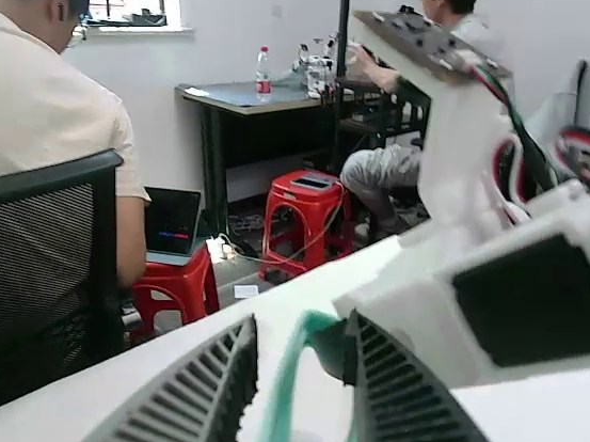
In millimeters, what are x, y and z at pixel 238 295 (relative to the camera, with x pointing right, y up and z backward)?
(-244, -321, -2069)

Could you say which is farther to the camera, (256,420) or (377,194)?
(377,194)

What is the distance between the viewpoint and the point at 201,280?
144.9 cm

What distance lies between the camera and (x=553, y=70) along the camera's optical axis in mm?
2535

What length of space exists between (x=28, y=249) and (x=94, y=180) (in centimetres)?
11.7

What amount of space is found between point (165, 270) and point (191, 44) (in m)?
1.60

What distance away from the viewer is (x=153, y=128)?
253.0 cm

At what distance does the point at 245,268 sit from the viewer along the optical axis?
2.29m

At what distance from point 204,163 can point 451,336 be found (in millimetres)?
2690

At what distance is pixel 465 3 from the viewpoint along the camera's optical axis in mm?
1686

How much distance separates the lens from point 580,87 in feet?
5.32

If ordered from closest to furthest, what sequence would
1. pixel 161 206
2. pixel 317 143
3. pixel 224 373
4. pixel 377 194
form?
pixel 224 373 < pixel 161 206 < pixel 377 194 < pixel 317 143

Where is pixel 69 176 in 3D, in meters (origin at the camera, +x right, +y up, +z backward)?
(-0.275, 0.054, -0.588)

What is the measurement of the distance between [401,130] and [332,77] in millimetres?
501

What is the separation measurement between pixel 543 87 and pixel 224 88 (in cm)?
168.2

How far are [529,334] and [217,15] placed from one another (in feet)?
9.00

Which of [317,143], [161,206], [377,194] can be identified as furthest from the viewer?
[317,143]

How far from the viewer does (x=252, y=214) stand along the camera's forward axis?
113.85 inches

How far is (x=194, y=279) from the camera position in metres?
1.40

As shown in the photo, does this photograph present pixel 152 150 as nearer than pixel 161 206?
No

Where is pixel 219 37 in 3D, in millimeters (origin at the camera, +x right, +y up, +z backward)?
(-409, 987, -2626)

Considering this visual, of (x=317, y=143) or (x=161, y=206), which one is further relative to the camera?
(x=317, y=143)

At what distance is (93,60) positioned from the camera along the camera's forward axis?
2251 mm
